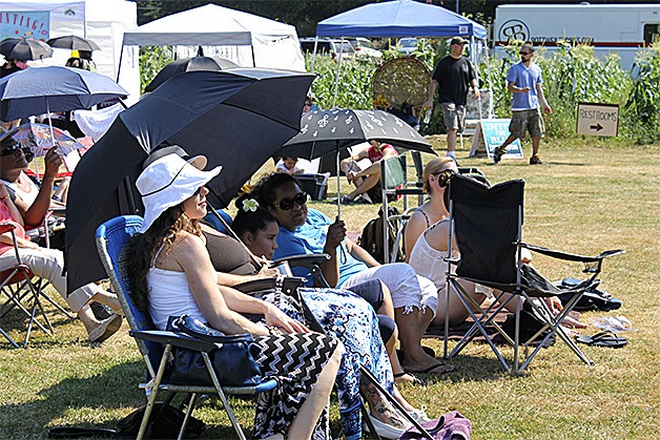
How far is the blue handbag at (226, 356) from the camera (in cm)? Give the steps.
Endpoints: (169, 374), (262, 374)
Real size ≈ 34.0 cm
Size in the image = 262 − 169 = 93 px
Focal length ≈ 1810 px
Distance from the camera = focal length × real size / size in the image = 1810 × 34.0 / 93 = 661.7 cm
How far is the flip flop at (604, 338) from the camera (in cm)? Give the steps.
Endpoints: (574, 337), (628, 341)
Real size ≈ 32.5 cm
Size in the image = √((628 − 574)² + (341 − 337)²) = 54 px
Distance from the camera = focal length × real size / size in the image = 1810 × 32.5 / 54 = 1089.4 cm
